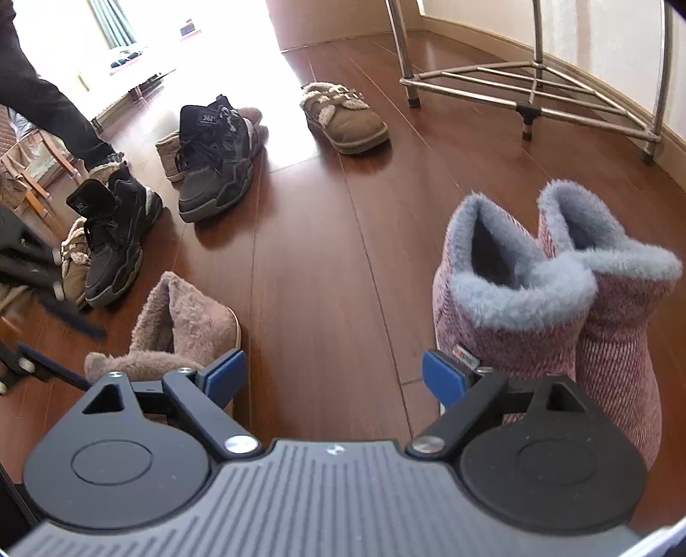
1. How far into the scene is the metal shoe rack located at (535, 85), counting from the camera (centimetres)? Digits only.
51
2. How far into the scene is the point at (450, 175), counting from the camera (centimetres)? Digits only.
39
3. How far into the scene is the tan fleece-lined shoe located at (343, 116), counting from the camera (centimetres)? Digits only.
46
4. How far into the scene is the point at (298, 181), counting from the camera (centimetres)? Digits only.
46
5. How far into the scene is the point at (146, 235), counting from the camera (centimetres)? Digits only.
50
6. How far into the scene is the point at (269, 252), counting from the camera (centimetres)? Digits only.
38
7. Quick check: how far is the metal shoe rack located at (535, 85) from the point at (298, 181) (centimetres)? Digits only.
58
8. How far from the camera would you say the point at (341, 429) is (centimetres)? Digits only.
23
